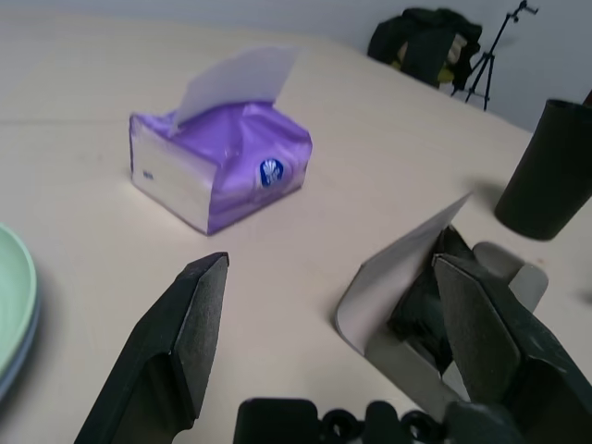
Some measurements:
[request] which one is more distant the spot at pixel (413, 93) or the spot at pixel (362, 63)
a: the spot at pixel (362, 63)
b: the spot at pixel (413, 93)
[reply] a
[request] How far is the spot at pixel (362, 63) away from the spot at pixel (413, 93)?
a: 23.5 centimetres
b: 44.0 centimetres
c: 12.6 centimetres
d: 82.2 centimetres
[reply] a
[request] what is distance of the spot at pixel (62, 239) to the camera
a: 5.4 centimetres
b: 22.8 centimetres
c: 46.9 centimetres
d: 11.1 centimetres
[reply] b
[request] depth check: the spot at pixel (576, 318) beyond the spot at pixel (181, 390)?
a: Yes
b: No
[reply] a
